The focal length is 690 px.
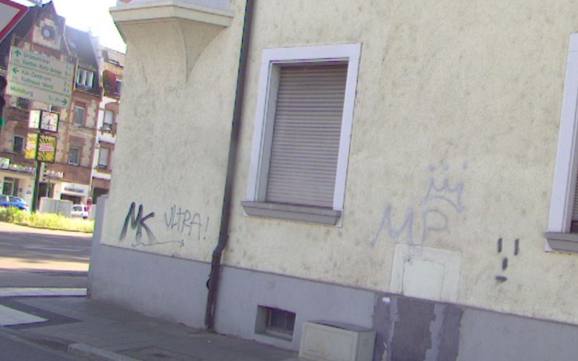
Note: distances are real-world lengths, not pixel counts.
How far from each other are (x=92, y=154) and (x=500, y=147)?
217ft

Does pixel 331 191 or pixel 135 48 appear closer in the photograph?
pixel 331 191

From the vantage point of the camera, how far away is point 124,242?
1050 centimetres

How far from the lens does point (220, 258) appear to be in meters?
9.07

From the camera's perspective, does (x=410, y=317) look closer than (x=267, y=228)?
Yes

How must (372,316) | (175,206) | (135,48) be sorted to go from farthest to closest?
(135,48), (175,206), (372,316)

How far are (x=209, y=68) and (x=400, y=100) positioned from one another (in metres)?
3.08

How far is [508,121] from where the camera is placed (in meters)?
6.97

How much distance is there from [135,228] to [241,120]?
7.93 ft

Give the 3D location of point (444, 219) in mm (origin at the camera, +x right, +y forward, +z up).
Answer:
(1670, 7306, -400)

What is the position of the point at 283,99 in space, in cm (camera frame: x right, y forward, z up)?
(-5, 916, 99)

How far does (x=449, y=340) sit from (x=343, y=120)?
2817 millimetres

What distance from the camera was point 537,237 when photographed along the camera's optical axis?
663 cm

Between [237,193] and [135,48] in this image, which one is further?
[135,48]

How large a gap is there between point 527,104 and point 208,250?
4.63 m

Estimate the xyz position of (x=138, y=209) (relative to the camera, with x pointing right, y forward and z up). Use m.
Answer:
(-2.15, 10.40, -0.43)

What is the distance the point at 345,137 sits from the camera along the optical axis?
27.0 ft

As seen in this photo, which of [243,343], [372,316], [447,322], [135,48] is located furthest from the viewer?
[135,48]

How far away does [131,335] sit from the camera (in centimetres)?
840

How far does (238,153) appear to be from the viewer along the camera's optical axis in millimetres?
9272

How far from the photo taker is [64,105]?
465 inches

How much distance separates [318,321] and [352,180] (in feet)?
5.40

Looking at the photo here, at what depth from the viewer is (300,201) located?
8736mm
